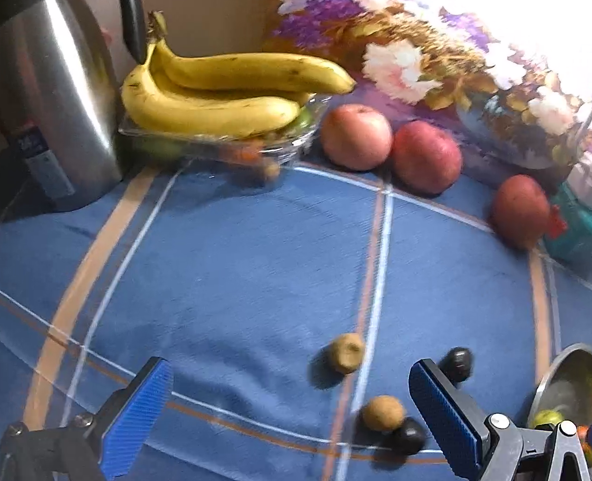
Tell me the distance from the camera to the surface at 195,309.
The camera is separated from the surface at 195,309 by 7.5 in.
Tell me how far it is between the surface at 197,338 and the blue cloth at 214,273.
The estimated distance from the blue cloth at 214,273 to the surface at 197,338 is 2.0 in.
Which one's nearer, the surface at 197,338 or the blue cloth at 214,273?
From the camera's viewpoint, the closer of the surface at 197,338 and the blue cloth at 214,273 is the surface at 197,338.
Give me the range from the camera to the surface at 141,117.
The scene depth at the surface at 141,117 is 8.4 in.
